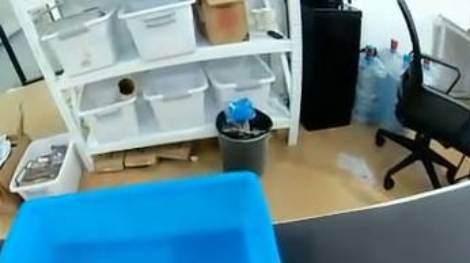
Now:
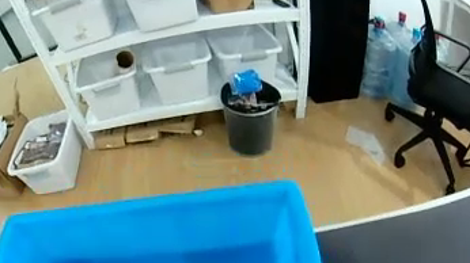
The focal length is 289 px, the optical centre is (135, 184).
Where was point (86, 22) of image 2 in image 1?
[91, 49]
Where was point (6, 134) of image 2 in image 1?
[9, 153]
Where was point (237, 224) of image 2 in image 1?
[211, 211]
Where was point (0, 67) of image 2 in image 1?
[5, 88]
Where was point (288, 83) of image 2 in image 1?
[281, 111]
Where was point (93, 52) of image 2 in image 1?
[96, 78]
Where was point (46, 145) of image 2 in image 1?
[48, 166]
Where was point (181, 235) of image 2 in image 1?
[166, 220]
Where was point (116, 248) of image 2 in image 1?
[114, 233]
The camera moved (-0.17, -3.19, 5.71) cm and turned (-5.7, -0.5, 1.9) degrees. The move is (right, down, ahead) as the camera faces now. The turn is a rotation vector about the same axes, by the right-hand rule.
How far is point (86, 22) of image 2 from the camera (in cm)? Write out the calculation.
Match in image 1: (91, 49)
Lens distortion: too large to triangulate
Depth ≈ 97.7 cm
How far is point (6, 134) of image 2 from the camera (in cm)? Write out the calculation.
Match in image 1: (9, 153)
Lens distortion: too large to triangulate
Depth ≈ 143.1 cm
